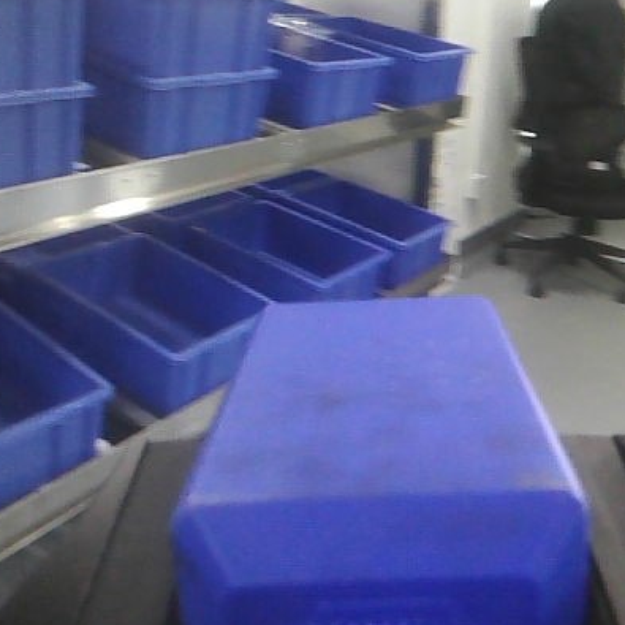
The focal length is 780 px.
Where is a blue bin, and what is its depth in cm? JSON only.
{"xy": [383, 513], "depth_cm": 7.4}
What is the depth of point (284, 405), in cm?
9.2
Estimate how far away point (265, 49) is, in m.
1.457
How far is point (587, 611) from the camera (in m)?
0.079
